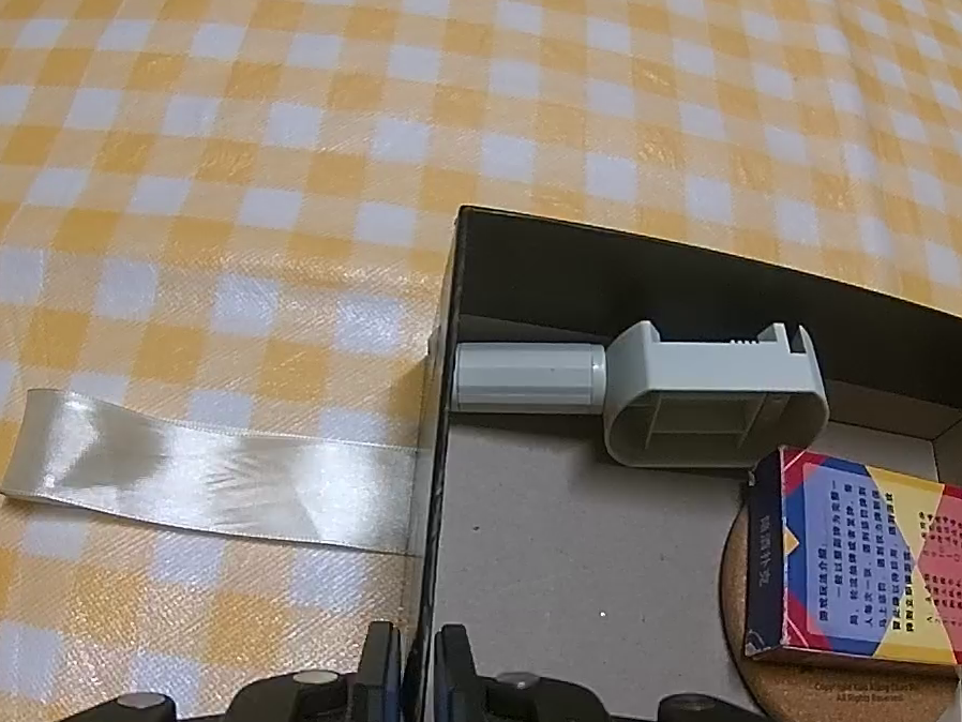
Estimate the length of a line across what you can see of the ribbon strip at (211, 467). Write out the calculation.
True size ≈ 3.0 cm
Edge pixels: (201, 530), (218, 428)
Size in pixels = √((218 - 201)² + (530 - 428)²) = 103 px
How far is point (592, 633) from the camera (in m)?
0.214
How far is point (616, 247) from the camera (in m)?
0.188
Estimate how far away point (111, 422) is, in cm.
21.6
